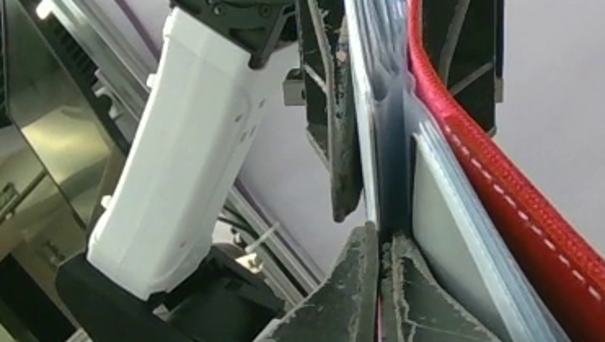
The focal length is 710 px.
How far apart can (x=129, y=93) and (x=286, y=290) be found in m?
0.27

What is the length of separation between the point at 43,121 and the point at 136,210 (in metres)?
0.42

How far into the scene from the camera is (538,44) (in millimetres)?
618

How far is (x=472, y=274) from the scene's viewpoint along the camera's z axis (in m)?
0.11

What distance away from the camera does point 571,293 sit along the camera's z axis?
0.10 m

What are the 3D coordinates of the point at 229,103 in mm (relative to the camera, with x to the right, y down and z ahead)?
(-36, -35, 369)

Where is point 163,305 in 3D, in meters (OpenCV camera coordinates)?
(-0.084, 0.083, 0.452)

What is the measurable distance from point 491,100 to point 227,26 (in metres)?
0.15

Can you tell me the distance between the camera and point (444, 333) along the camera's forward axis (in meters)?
0.09

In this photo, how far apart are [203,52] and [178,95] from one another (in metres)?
0.03

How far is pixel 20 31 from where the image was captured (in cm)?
69.1

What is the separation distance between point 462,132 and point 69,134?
0.67m

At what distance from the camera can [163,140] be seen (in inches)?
15.43

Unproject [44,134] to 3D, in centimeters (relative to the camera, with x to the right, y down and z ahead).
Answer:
(-27.8, -4.1, 81.0)

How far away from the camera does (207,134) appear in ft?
1.25

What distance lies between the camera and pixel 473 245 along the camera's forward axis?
0.352 ft

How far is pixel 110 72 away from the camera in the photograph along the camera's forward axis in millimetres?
789
